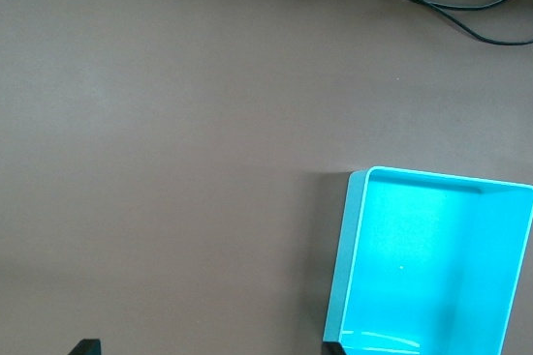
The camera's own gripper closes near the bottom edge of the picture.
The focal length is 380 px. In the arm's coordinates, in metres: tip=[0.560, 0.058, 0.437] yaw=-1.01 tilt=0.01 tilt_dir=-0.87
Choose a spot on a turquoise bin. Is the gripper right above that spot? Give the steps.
Turquoise bin: at (345, 261)
Spot straight below the gripper: (227, 220)
Error right in the picture: about 0.177 m
Error up in the picture: about -0.058 m
Picture right, in the arm's axes = (cos(yaw), sin(yaw)) = (cos(-1.01), sin(-1.01)) = (0.532, -0.847)
Picture up, in the arm's axes = (-sin(yaw), cos(yaw)) = (0.847, 0.532)
Move = error right * picture right + error up * picture up = 0.177 * (0.532, -0.847) + (-0.058) * (0.847, 0.532) = (0.045, -0.181) m
Goal = tip + move = (0.560, 0.058) + (0.045, -0.181) = (0.605, -0.123) m
Length of the move = sqrt(0.045^2 + (-0.181)^2) = 0.187 m
Lined up (within 0.02 m)? 0.187 >= 0.02, so no
